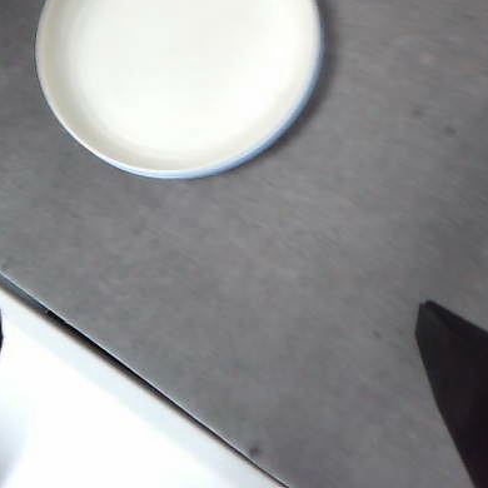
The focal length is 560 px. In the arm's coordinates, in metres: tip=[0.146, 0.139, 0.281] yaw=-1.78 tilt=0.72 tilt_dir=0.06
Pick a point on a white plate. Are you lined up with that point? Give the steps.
White plate: pixel (178, 49)
Going straight down, the gripper lands at: (301, 356)
Offset right in the picture ≈ -0.080 m
Offset up in the picture ≈ 0.222 m
Picture right, in the arm's axes = (cos(yaw), sin(yaw)) = (cos(-1.78), sin(-1.78)) = (-0.208, -0.978)
Picture up, in the arm's axes = (-sin(yaw), cos(yaw)) = (0.978, -0.208)
Move = offset right × picture right + offset up × picture up = -0.080 × (-0.208, -0.978) + 0.222 × (0.978, -0.208) = (0.234, 0.032) m
New position = tip + move = (0.146, 0.139) + (0.234, 0.032) = (0.380, 0.171) m
Length of the move = √(0.234² + 0.032²) = 0.236 m
Lined up (within 0.02 m)? 0.236 ≥ 0.02, so no
